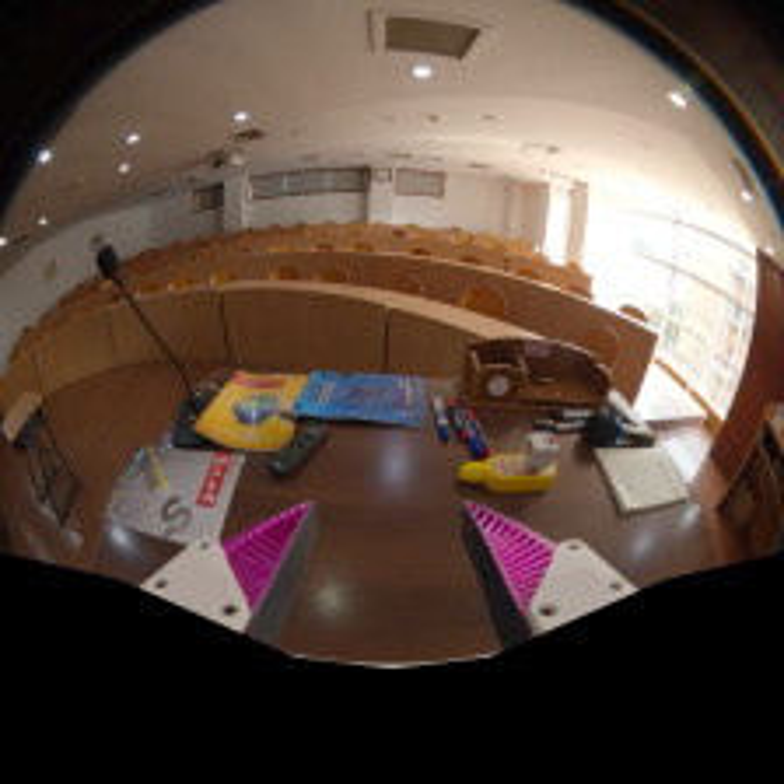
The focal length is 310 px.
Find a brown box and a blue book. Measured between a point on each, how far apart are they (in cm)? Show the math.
Brown box: pixel (537, 369), depth ≈ 74.5 cm
Blue book: pixel (358, 397), depth ≈ 69.4 cm
Gap in the image plane ≈ 46.4 cm
Depth gap = 74.5 - 69.4 = 5.1 cm
Distance = √(gap in the image plane² + depth gap²) = √(46.4² + 5.1²) = 46.7 cm
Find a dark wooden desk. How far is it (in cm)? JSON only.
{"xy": [386, 579], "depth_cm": 33.8}
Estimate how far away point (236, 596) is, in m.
0.064
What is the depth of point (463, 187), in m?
5.724
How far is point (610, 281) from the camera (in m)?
4.096
